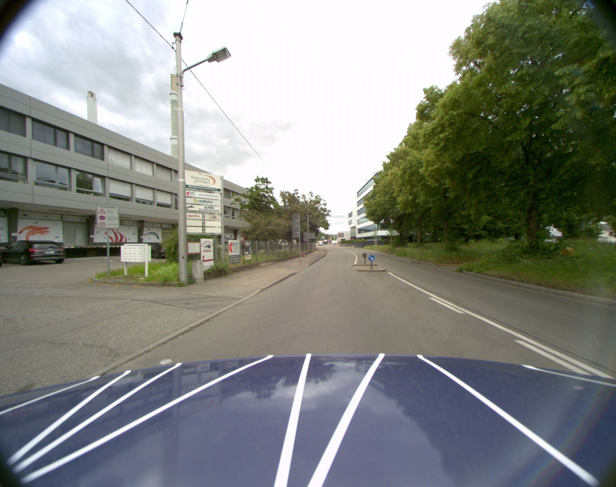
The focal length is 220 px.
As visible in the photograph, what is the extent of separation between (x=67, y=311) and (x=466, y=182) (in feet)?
65.0

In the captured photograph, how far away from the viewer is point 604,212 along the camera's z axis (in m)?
11.0

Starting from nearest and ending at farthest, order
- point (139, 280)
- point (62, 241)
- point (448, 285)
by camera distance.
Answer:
point (139, 280), point (448, 285), point (62, 241)

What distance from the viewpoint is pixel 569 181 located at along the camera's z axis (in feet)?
31.9

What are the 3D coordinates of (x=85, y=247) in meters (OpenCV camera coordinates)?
(-21.01, 0.15, 20.31)

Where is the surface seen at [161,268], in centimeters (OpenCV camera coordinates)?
(-730, 113, 1067)

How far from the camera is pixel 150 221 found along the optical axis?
2742cm

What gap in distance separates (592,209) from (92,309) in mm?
22462

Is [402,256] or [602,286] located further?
[402,256]

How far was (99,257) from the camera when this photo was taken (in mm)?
22044

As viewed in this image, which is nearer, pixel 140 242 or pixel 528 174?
pixel 528 174

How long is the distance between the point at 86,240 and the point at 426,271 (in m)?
31.3

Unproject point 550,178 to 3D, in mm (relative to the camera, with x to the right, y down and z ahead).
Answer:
(11149, -3096, 9980)

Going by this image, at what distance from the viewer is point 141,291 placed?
24.8ft

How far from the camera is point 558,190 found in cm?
938

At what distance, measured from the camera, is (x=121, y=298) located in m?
6.70

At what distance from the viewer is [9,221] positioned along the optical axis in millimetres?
17195

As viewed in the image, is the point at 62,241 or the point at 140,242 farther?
the point at 140,242

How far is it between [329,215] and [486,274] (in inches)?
1840

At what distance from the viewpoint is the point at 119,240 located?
24.7 m

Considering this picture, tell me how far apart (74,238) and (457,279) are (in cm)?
3200

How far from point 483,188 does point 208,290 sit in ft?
57.6

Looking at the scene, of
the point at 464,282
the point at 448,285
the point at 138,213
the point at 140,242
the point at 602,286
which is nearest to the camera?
the point at 602,286
